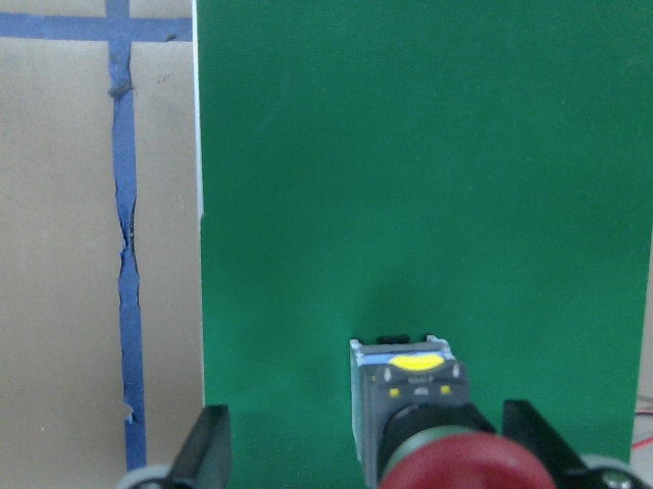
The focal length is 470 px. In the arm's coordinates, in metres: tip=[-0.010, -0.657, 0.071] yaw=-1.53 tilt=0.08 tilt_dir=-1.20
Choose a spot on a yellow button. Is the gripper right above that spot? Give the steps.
Yellow button: pixel (422, 362)
Spot straight below the gripper: (363, 415)
Gap right in the picture: about 0.015 m
Gap up in the picture: about 0.024 m
Picture right, in the arm's axes = (cos(yaw), sin(yaw)) = (cos(-1.53), sin(-1.53)) = (0.041, -0.999)
Picture up, in the arm's axes = (-sin(yaw), cos(yaw)) = (0.999, 0.041)
Move = gap right * picture right + gap up * picture up = 0.015 * (0.041, -0.999) + 0.024 * (0.999, 0.041) = (0.025, -0.014) m
New position = tip + move = (-0.010, -0.657) + (0.025, -0.014) = (0.015, -0.671) m
Distance to move = sqrt(0.025^2 + (-0.014)^2) = 0.029 m
Lined up (within 0.02 m)? 0.029 >= 0.02, so no
